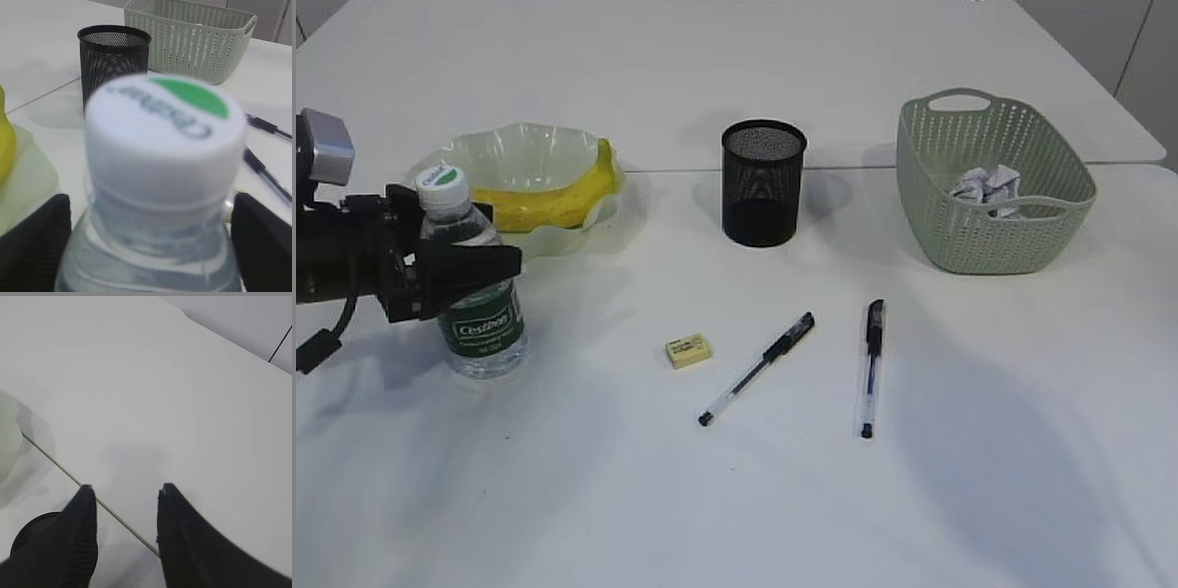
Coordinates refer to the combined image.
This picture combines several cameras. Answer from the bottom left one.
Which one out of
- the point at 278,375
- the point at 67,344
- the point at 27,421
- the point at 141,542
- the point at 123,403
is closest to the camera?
the point at 141,542

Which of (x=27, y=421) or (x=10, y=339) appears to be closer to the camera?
(x=27, y=421)

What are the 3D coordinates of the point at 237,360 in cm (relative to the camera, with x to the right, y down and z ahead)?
(22.1, -19.7, 73.5)

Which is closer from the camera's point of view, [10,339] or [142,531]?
[142,531]

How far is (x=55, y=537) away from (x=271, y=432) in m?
0.580

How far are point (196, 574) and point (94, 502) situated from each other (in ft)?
0.165

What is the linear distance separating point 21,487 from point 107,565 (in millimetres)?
160

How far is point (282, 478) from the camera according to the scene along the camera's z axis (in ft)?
1.726

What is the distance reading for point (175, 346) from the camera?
0.724 m

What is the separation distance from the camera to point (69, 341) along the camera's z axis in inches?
25.60

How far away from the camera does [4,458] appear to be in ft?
1.332

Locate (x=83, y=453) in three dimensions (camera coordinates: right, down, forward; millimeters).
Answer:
(-99, 18, 472)

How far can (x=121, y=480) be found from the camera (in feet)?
1.495

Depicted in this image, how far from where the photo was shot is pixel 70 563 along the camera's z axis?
2.74 inches

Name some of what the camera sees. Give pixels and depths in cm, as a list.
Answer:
- plate [0, 417]: 44.0 cm

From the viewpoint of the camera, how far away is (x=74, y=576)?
0.242 ft

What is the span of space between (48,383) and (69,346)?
0.130 meters

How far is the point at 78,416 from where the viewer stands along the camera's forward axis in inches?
20.36
